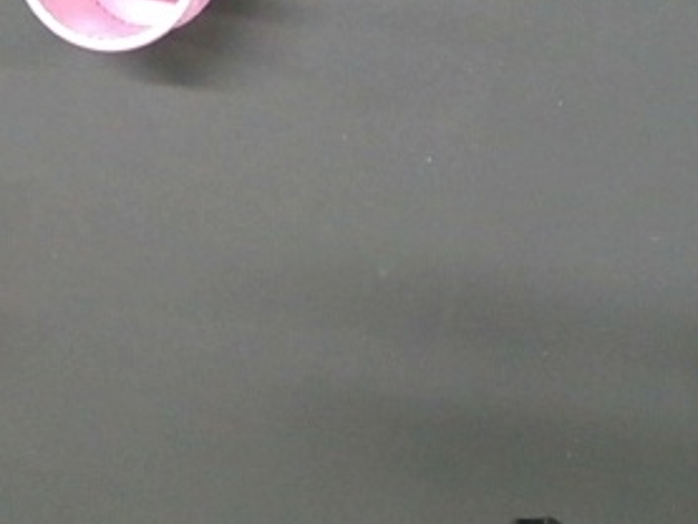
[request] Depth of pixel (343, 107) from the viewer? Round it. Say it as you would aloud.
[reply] fifty-six centimetres
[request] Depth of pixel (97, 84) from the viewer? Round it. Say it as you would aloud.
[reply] fifty-six centimetres
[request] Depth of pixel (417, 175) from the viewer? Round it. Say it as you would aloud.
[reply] fifty-seven centimetres
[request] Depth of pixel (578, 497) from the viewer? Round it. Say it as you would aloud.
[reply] sixty-three centimetres
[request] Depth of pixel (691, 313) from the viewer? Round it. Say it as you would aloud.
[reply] fifty-nine centimetres
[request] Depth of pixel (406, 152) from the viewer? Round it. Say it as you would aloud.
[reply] fifty-six centimetres
